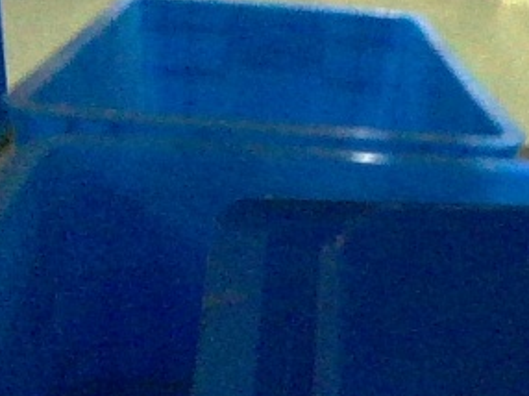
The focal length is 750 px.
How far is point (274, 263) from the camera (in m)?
0.070
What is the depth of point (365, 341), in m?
0.066
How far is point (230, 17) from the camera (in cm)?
80.3
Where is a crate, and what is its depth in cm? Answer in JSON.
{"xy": [222, 69], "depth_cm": 82.9}
